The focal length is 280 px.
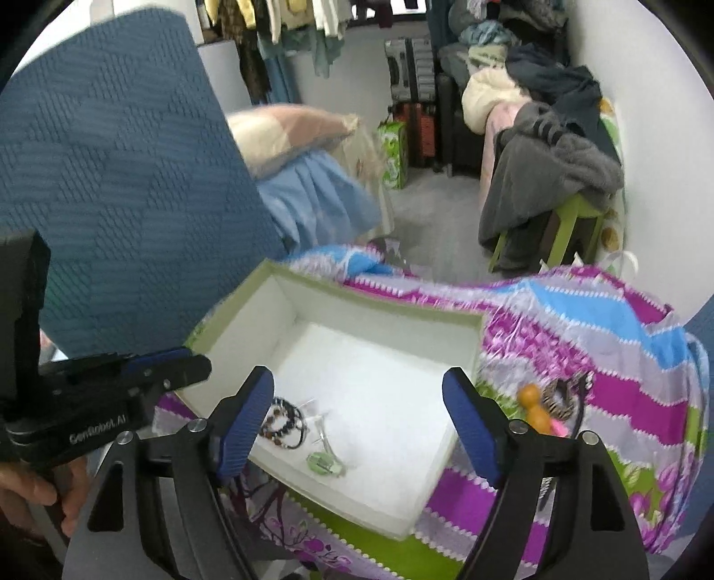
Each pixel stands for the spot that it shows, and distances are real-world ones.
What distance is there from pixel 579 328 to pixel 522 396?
0.499ft

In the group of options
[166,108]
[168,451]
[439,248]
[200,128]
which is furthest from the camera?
[439,248]

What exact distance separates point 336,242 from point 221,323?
39.2 centimetres

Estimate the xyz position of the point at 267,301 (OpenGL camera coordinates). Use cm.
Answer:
(-10.7, -0.4, -32.3)

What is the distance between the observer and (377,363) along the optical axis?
31.5cm

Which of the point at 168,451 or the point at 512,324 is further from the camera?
the point at 512,324

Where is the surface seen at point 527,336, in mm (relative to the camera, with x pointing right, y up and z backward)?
(214, -47, -289)

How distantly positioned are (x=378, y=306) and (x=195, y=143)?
300 millimetres

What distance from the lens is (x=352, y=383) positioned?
0.306m

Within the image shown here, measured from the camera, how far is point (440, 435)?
0.245 metres

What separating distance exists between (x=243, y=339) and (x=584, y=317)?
0.454 metres

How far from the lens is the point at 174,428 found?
0.195 meters

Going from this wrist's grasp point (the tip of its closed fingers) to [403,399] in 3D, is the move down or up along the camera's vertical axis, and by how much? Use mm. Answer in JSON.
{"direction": "down", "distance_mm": 74}

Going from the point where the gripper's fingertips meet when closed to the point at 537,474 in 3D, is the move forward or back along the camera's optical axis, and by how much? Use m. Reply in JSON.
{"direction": "back", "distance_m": 0.078}

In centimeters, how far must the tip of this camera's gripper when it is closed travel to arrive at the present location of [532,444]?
8.6

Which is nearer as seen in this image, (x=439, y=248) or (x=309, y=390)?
(x=309, y=390)

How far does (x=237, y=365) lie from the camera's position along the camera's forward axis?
296mm

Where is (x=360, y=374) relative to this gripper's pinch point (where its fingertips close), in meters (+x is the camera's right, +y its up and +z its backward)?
(0.005, -0.053, -0.182)

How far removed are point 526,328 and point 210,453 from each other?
1.129ft

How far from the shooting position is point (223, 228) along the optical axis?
33.6cm

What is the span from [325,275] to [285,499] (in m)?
0.290

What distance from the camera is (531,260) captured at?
2.782 feet

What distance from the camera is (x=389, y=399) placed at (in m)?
0.284

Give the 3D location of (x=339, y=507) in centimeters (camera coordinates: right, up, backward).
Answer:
(-1.0, -14.1, -14.5)

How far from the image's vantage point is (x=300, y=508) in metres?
0.214

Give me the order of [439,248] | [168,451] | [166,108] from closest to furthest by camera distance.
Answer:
[168,451] < [166,108] < [439,248]

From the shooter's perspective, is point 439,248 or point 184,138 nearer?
point 184,138
